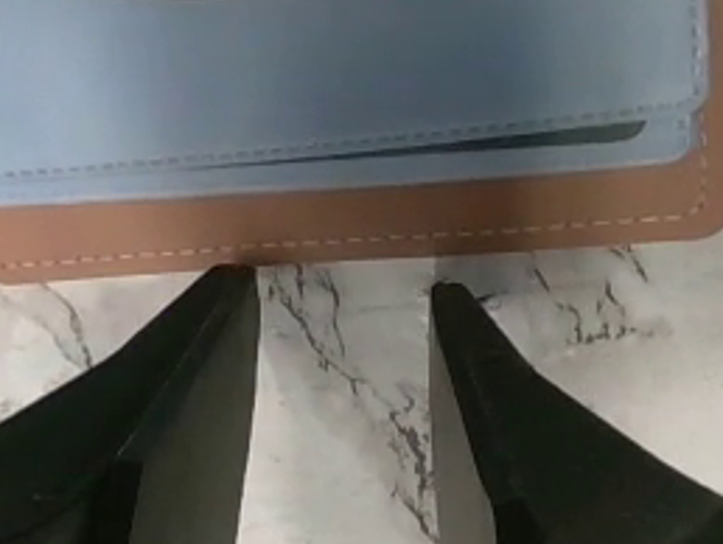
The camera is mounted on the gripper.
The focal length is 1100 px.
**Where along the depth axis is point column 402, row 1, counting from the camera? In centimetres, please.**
11.8 centimetres

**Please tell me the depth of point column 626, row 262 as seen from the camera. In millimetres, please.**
148 millimetres

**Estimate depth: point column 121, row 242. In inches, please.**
6.1 inches

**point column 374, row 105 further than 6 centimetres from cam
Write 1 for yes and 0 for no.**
1

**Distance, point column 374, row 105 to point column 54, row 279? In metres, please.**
0.063 metres

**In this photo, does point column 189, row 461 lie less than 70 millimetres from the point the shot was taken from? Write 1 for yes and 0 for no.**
0

